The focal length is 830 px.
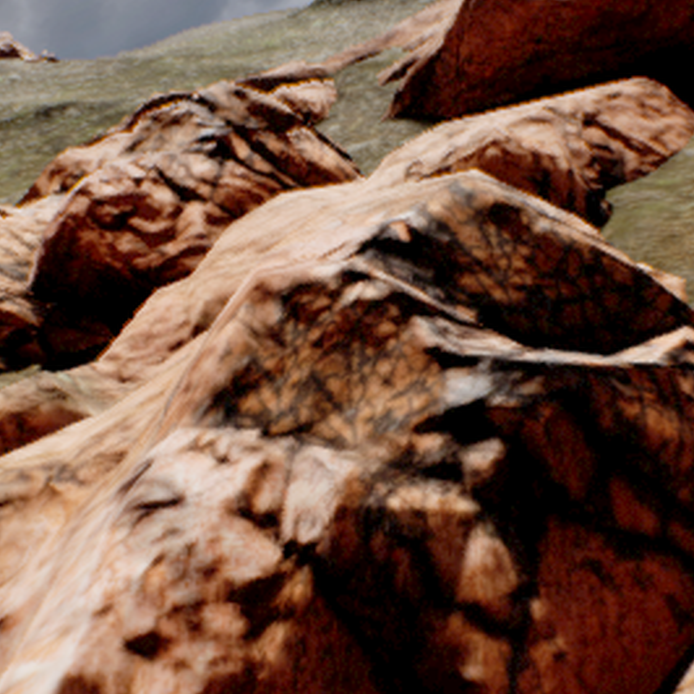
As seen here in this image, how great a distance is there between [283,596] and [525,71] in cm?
3806

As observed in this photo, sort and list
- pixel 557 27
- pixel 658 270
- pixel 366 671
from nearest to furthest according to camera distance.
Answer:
pixel 366 671 < pixel 658 270 < pixel 557 27

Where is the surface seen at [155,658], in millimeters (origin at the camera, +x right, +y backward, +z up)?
(-1991, -8408, -3213)

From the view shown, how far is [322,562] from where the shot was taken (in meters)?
9.38

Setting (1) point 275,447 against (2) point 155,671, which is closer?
(2) point 155,671

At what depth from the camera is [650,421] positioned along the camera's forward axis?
11.4 m

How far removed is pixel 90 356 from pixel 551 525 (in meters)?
21.0

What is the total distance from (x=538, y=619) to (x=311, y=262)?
688 cm

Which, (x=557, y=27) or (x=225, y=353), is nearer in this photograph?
(x=225, y=353)

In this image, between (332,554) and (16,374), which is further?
(16,374)

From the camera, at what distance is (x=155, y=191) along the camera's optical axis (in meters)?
31.6

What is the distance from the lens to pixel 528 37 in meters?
41.0

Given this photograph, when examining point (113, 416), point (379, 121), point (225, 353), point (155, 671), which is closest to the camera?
point (155, 671)

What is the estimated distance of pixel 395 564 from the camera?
9.54 m

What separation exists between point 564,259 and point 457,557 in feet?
21.7

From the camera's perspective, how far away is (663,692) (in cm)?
964

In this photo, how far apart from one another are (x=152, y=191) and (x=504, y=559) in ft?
82.4

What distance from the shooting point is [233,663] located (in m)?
8.78

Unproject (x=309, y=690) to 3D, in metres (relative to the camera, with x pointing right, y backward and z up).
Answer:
(-0.42, -8.77, -3.67)

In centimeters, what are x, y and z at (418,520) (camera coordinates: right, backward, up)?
(82, -978, -205)

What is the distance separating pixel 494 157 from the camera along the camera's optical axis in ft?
86.1

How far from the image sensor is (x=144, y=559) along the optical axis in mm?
9281

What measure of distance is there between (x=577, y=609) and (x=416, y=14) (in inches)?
2692
